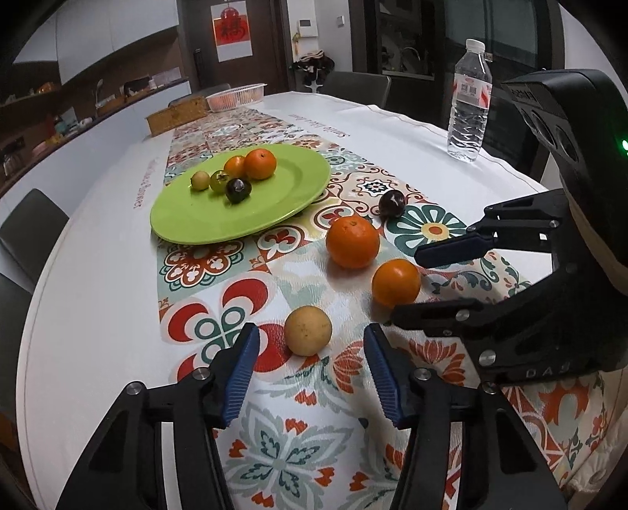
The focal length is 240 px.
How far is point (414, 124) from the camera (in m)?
0.466
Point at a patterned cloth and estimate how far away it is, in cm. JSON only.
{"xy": [313, 439], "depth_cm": 10.4}
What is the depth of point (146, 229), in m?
0.250
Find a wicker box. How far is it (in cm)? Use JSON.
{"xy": [171, 117], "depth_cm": 70.6}
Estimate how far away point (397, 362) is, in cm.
8.3
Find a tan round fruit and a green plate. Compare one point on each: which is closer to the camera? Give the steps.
Tan round fruit: pixel (308, 325), depth ≈ 12.7 cm
Green plate: pixel (184, 216), depth ≈ 23.7 cm
Compare the depths: 12.7 < 23.7
Closer to the camera: tan round fruit
